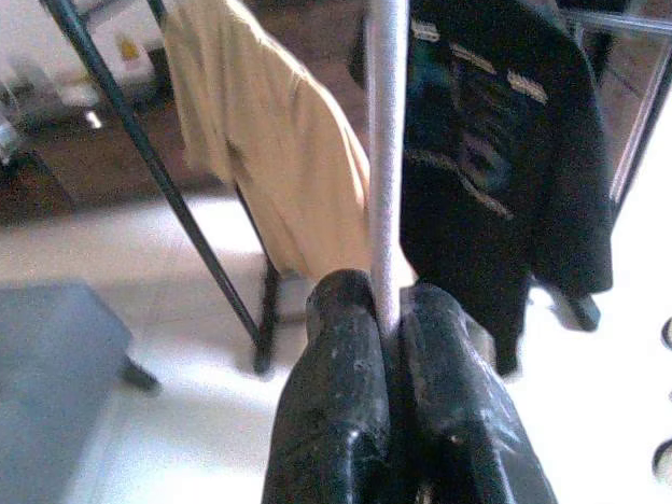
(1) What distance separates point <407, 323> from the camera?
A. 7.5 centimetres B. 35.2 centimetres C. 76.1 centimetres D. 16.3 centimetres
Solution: A
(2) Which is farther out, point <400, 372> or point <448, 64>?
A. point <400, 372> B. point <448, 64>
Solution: B
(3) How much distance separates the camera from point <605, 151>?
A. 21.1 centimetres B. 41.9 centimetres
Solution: B
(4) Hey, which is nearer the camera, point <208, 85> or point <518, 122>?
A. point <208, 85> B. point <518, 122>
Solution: B
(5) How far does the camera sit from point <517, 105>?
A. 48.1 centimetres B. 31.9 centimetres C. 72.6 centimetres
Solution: A
